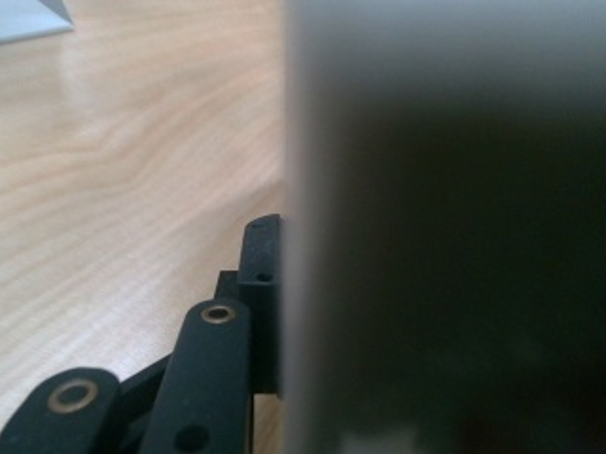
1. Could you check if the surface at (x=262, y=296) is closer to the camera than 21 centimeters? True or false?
True.
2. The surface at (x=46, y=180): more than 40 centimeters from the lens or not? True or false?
False.
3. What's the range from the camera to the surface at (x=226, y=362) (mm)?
Looks like 64 millimeters.
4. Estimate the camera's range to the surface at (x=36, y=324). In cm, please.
Somewhere near 12.9 centimeters.
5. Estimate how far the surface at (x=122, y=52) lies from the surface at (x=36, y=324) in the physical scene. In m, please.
Looks like 0.185 meters.
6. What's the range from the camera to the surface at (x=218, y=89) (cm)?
Estimated at 25.9 centimeters.
